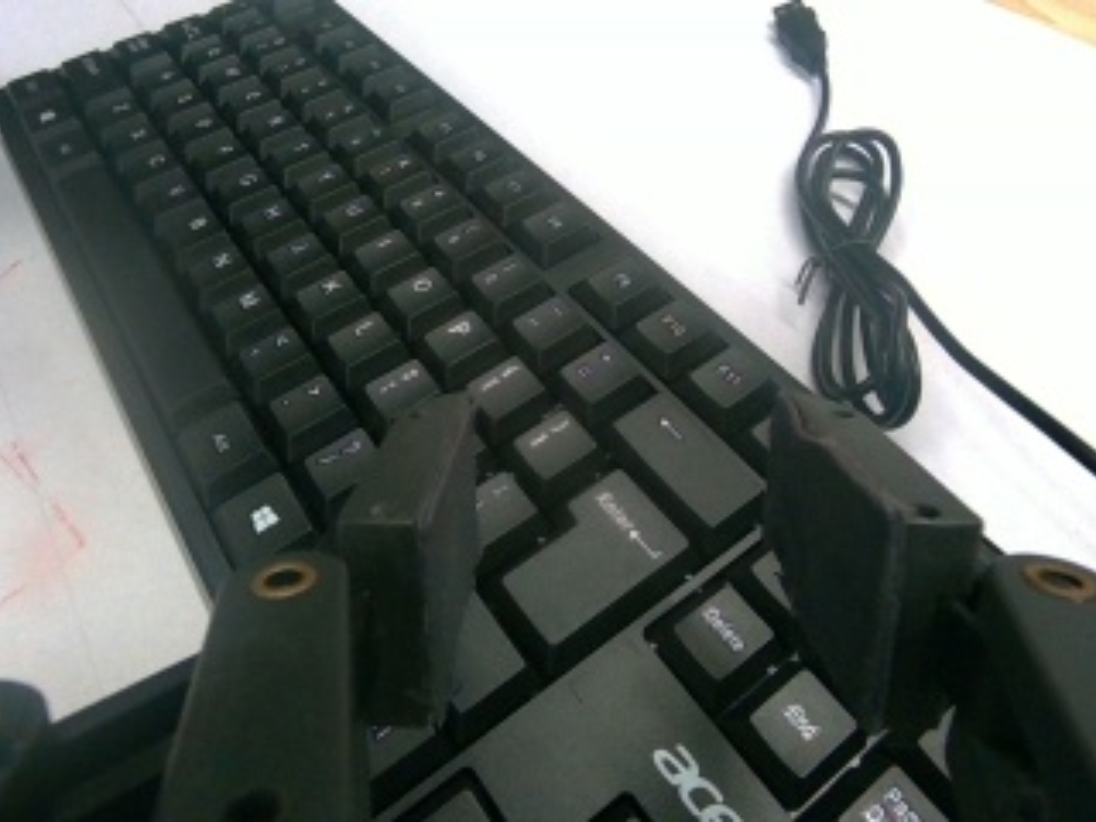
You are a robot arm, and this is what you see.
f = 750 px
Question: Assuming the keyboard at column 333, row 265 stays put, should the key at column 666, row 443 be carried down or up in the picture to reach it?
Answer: up

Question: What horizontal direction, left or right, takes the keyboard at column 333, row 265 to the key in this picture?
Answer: right

